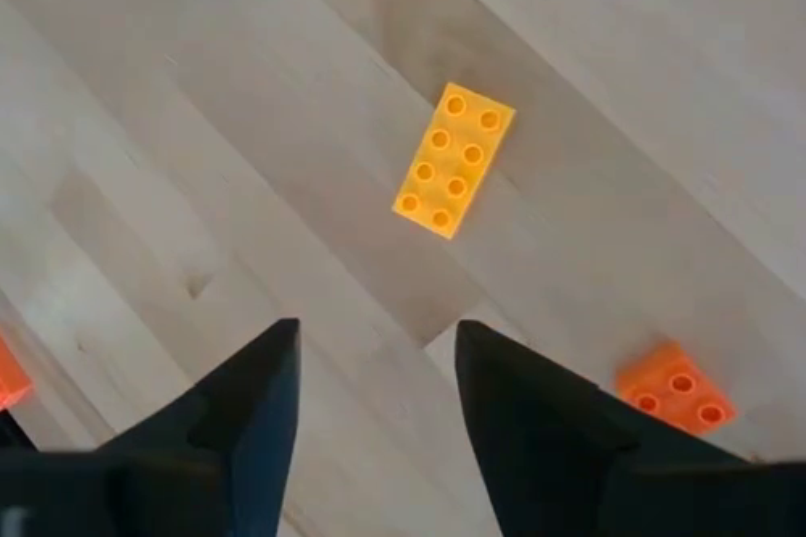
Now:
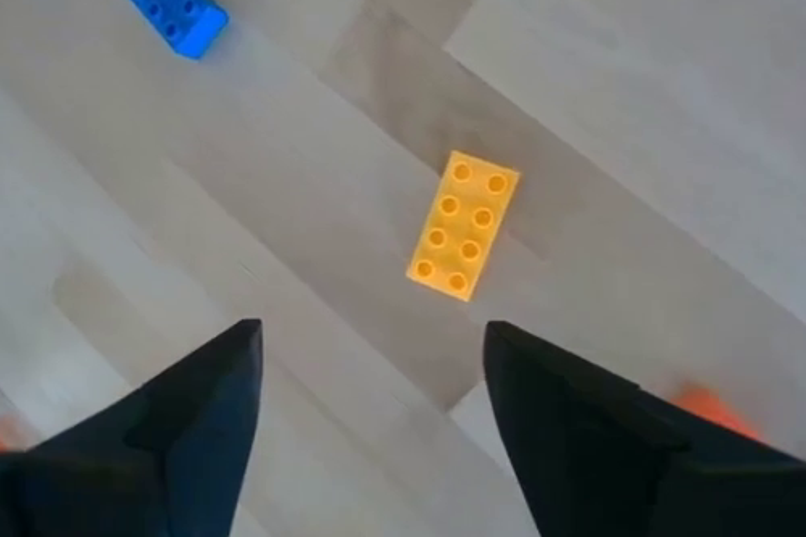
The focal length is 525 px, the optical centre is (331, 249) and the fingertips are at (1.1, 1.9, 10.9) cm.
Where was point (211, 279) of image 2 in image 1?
[202, 199]
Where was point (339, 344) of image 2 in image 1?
[322, 272]
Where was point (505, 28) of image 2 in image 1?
out of view
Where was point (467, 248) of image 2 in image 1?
[453, 185]
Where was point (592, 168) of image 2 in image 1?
[589, 109]
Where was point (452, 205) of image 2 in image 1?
[442, 139]
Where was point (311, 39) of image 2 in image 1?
out of view
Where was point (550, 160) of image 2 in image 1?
[548, 98]
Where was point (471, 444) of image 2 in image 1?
[443, 380]
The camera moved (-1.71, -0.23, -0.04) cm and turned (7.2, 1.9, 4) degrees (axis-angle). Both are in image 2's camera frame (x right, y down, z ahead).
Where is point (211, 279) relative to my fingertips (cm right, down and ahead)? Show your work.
Same point in image 1: (202, 199)
Lens distortion: small
Without the rotation = (202, 199) rotated by (-7.2, -1.9, -4) degrees = (183, 275)
Shift in x = 183 - 211 = -28 px
Pixels from centre = 183 - 331 = -148 px
Depth = (focal length · move right - pixels from centre · move ahead) / shift = (525 · (-1.71) - (-148) · (-0.04)) / (-28) = (-897.75 - 5.92) / (-28) = -903.67 / (-28) = 32.3 cm
Right of the camera = (x - centre x) · depth / focal length = (211 - 331) · 32.3 / 525 = -7.4 cm
Down from the camera = (y - centre y) · depth / focal length = (279 - 249) · 32.3 / 525 = 1.8 cm
From the fingertips = (right, down, depth) - fingertips = (-7.4, 1.8, 32.3) - (1.1, 1.9, 10.9) = (-8.5, -0.1, 21.4) cm
Is that point where the fingertips would close? no
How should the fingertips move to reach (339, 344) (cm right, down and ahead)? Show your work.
Same point in image 1: (322, 272)
Lens distortion: small
Without the rotation = (322, 272) rotated by (-7.2, -1.9, -4) degrees = (308, 340)
Shift in x = 308 - 339 = -31 px
Pixels from centre = 308 - 331 = -23 px
Depth = (focal length · move right - pixels from centre · move ahead) / shift = (525 · (-1.71) - (-23) · (-0.04)) / (-31) = (-897.75 - 0.92) / (-31) = -898.67 / (-31) = 29.0 cm
Right of the camera = (x - centre x) · depth / focal length = (339 - 331) · 29.0 / 525 = 0.4 cm
Down from the camera = (y - centre y) · depth / focal length = (344 - 249) · 29.0 / 525 = 5.2 cm
From the fingertips = (right, down, depth) - fingertips = (0.4, 5.2, 29.0) - (1.1, 1.9, 10.9) = (-0.7, 3.3, 18.1) cm
Is that point where the fingertips would close? no
